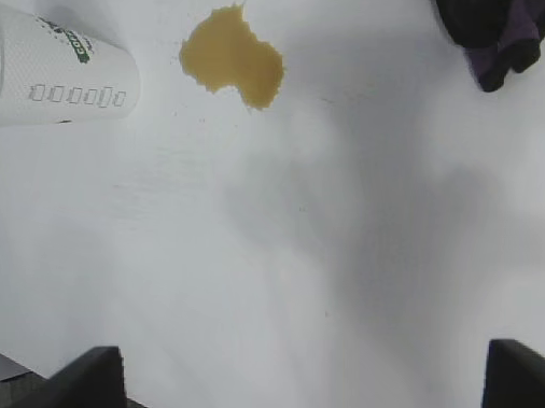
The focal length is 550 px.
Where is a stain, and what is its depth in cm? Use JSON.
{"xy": [222, 54], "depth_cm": 38.5}
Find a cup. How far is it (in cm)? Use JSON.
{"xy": [18, 70], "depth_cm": 34.3}
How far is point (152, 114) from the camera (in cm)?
43.2
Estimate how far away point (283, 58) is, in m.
0.356
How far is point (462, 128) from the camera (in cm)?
29.4
